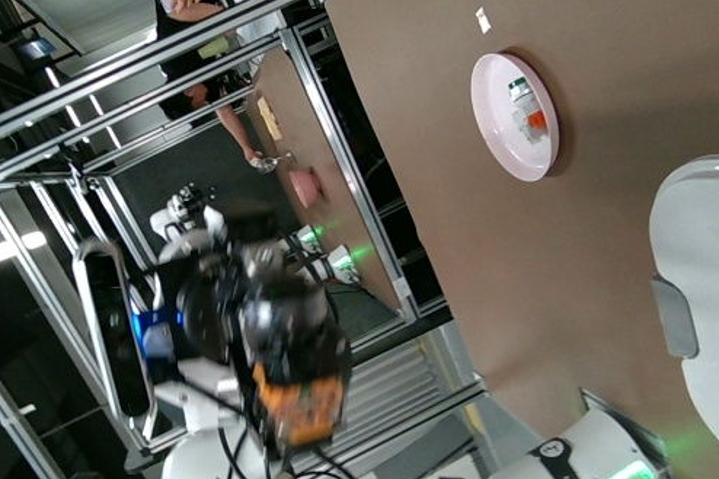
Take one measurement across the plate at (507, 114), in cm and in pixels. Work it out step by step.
Actual size ≈ 17.8 cm
Opposite edges: (486, 56), (545, 173)
Size in the image = sqrt((545 - 486)^2 + (173 - 56)^2) = 131 px
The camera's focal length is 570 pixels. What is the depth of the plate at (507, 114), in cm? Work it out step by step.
Depth = focal length * actual size / size in the image = 570 * 17.8 / 131 = 77.5 cm
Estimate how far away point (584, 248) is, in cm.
77.9
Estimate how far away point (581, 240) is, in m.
0.774
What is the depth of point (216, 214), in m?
0.373
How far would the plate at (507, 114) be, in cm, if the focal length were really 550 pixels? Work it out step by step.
Depth = focal length * actual size / size in the image = 550 * 17.8 / 131 = 74.7 cm
